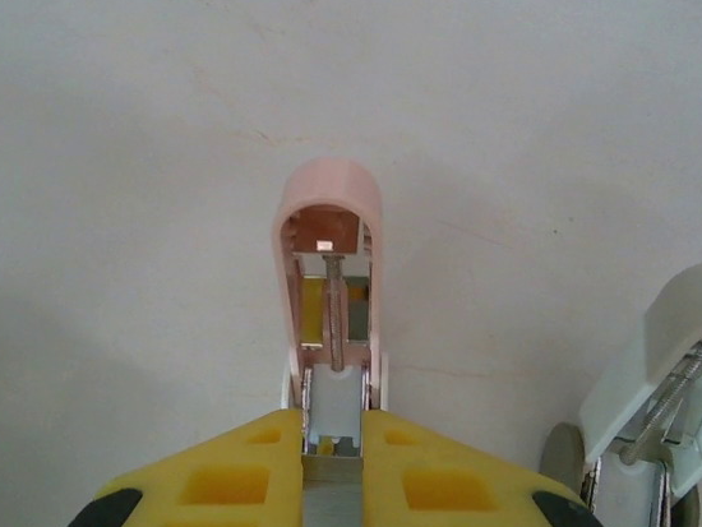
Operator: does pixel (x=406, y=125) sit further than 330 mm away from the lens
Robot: Nope
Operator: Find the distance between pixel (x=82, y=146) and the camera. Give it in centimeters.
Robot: 18.3 cm
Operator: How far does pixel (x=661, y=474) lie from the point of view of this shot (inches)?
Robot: 4.6 in
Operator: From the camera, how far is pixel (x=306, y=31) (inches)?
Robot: 7.7 in
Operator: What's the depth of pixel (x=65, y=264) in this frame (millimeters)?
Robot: 167 mm
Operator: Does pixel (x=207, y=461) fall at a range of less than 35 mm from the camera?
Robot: Nope
